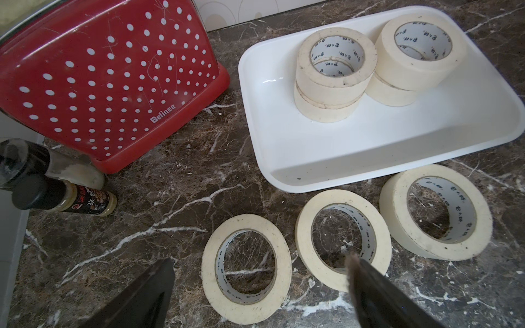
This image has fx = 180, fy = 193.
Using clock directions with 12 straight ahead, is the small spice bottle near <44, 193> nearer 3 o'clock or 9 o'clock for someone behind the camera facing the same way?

9 o'clock

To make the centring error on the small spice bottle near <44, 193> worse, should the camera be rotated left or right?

right

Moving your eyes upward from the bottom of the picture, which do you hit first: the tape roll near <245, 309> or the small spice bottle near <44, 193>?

the tape roll

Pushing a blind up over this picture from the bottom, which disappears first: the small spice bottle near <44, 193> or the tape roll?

the tape roll

